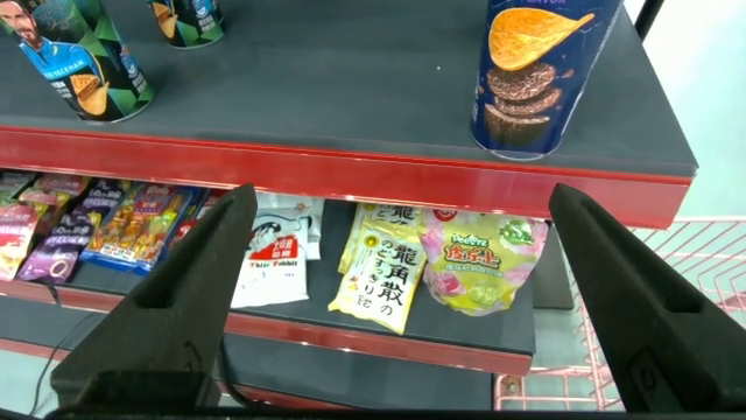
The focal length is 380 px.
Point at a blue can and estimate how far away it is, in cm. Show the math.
Location: (544, 34)
Opposite edges: (481, 67), (585, 82)
Size in pixels = √((585 - 481)² + (82 - 67)²) = 105 px
Actual size ≈ 5.8 cm
Depth = focal length × actual size / size in pixels = 380 × 5.8 / 105 = 21.0 cm
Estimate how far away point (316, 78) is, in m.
0.337
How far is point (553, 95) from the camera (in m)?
0.217
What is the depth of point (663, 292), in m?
0.082
